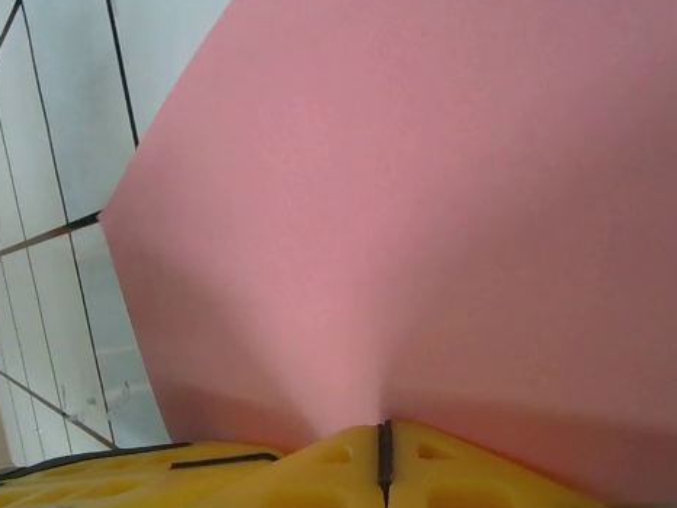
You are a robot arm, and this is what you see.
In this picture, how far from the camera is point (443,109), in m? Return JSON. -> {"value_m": 0.081}
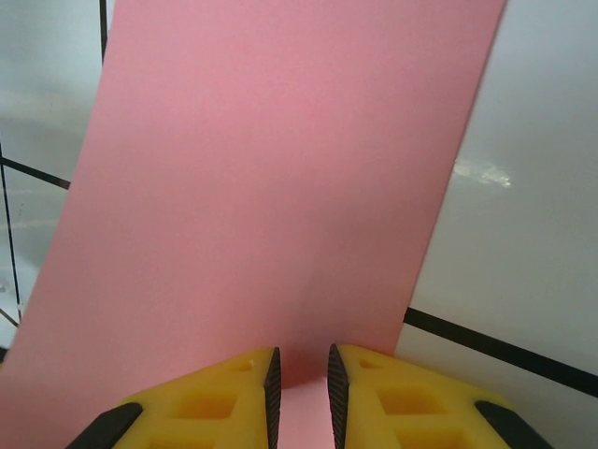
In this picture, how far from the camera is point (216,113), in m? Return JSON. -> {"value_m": 0.100}
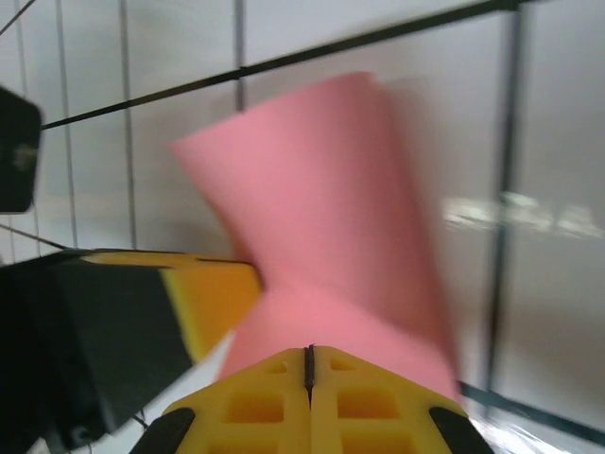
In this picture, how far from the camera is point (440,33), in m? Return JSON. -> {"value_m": 0.098}
